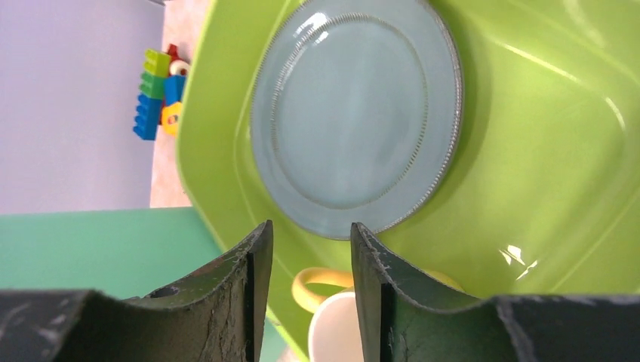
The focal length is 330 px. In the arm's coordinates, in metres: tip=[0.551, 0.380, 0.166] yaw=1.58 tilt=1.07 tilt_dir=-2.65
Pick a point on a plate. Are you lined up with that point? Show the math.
Plate: pixel (356, 105)
Spot straight below the gripper: (427, 212)
Offset right in the picture ≈ -0.061 m
Offset up in the picture ≈ 0.093 m
Picture right, in the arm's axes = (cos(yaw), sin(yaw)) = (cos(1.58), sin(1.58)) = (-0.009, 1.000)
Picture up, in the arm's axes = (-sin(yaw), cos(yaw)) = (-1.000, -0.009)
Move = offset right × picture right + offset up × picture up = -0.061 × (-0.009, 1.000) + 0.093 × (-1.000, -0.009) = (-0.092, -0.062) m
Target = tip + move = (0.551, 0.380) + (-0.092, -0.062) = (0.459, 0.318) m
Distance to move = √((-0.092)² + (-0.062)²) = 0.111 m
Lined up (within 0.02 m)? 0.111 ≥ 0.02, so no
